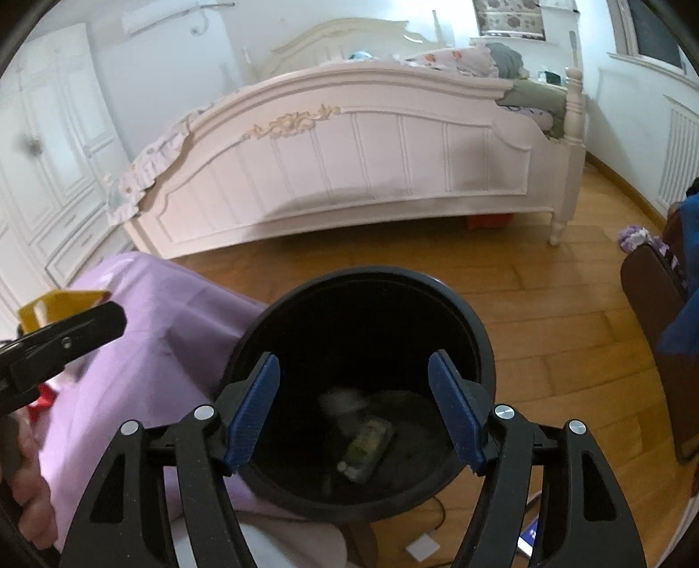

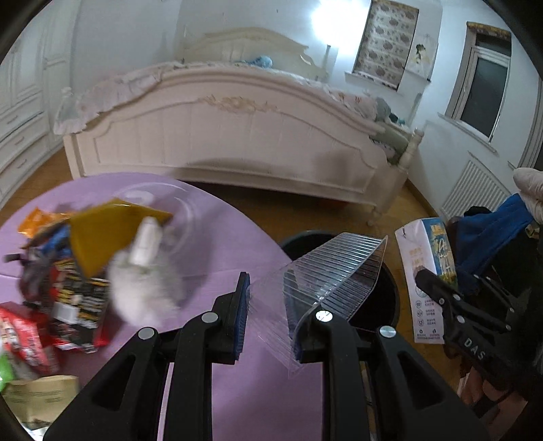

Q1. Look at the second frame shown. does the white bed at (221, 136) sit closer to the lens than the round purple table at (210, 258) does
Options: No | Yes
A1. No

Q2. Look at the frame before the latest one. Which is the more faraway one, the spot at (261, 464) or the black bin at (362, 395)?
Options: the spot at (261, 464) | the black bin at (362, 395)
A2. the black bin at (362, 395)

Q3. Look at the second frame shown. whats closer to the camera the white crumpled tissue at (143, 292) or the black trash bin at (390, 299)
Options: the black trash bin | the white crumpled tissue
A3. the white crumpled tissue

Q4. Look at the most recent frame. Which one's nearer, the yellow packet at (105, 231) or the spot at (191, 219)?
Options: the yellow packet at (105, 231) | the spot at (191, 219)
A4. the yellow packet at (105, 231)

